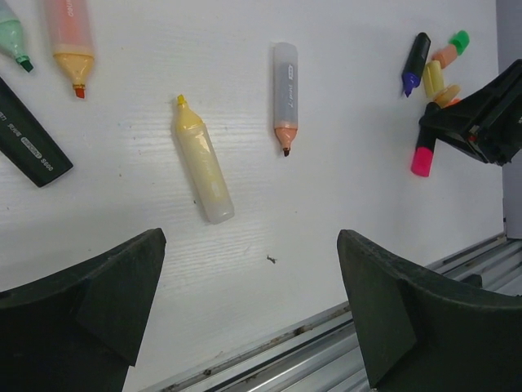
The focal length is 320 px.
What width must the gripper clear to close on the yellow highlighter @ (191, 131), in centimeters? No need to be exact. Somewhere near 2 cm.
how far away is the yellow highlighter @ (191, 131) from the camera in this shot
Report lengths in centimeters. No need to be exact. Close to 24 cm.
